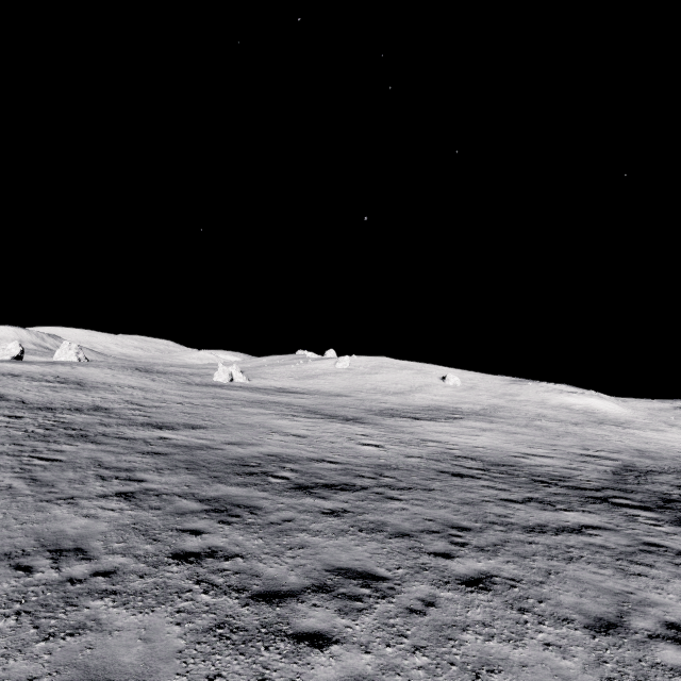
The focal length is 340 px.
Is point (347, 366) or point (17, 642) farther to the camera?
point (347, 366)

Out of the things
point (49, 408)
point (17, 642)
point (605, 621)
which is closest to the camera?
point (17, 642)

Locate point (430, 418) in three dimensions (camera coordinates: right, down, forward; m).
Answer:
(9.66, 8.41, 36.59)

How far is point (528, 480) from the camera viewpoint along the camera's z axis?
16.0 m

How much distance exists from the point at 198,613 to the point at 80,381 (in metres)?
40.1

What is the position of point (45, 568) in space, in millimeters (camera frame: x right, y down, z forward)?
(-5183, 4006, 5977)

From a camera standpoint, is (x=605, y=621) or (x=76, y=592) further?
(x=605, y=621)

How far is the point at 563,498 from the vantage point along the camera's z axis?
13.7 m

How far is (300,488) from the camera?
11.5 m

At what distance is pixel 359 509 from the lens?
10266 mm

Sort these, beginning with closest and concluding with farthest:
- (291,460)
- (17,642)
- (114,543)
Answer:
(17,642)
(114,543)
(291,460)

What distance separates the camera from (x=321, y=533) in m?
8.41

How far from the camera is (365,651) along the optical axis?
16.0 feet

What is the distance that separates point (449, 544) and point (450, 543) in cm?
9

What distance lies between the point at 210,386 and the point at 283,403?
1610 centimetres

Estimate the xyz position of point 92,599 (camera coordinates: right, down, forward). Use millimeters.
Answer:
(-3905, 4072, 5352)

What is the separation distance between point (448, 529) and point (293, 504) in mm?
4460

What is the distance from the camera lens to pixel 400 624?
5.53 metres

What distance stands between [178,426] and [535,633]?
19.5m

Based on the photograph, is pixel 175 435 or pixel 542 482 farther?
pixel 175 435

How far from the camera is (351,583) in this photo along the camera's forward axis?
6.48m

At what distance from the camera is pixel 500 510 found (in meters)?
11.5

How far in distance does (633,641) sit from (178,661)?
7.19m
